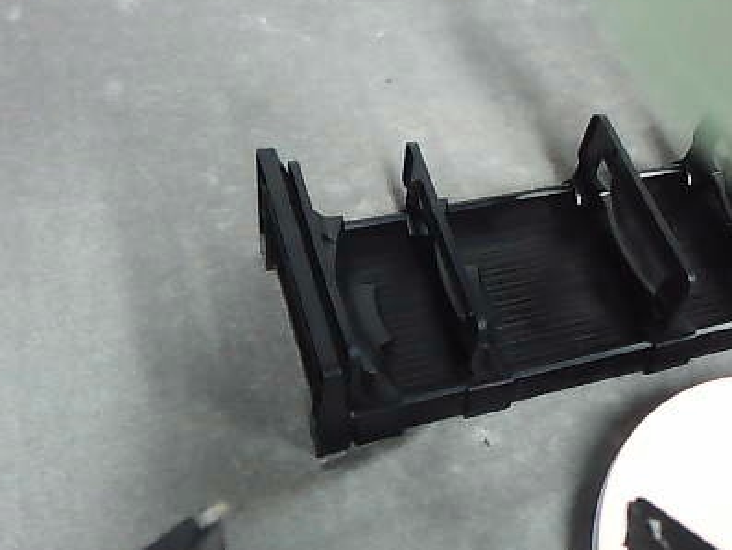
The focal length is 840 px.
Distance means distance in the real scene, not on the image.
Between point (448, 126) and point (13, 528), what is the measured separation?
1.048 ft

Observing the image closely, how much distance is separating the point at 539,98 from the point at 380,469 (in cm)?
27.2

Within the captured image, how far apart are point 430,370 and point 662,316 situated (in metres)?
0.117

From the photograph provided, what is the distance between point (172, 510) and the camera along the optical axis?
369 millimetres

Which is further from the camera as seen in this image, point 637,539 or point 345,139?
point 345,139

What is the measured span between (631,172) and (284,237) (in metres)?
0.162

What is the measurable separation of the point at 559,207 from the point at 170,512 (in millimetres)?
258

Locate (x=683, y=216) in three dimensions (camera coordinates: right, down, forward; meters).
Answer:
(0.181, -0.033, 0.470)

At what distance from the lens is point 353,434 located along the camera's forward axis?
382 millimetres

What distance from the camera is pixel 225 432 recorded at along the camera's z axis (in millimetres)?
391

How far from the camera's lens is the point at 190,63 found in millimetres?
524

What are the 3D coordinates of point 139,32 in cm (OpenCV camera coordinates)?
(-13.7, -14.7, 53.6)

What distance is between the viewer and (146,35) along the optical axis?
535mm

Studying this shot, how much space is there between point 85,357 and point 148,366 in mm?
29

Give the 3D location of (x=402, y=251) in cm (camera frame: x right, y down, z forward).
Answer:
(2.0, -1.2, 44.8)

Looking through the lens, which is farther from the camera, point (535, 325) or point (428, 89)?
point (428, 89)

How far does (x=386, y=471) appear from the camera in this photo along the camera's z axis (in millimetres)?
384

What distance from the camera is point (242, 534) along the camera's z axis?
365mm

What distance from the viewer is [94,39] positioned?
0.529 meters

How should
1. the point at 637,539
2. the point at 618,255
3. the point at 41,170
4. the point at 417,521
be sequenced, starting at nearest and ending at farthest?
the point at 637,539 → the point at 417,521 → the point at 618,255 → the point at 41,170

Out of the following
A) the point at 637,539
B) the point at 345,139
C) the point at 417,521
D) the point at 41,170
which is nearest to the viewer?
the point at 637,539

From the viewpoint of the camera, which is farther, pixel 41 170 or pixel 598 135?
pixel 41 170

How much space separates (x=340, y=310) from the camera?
1.112 ft
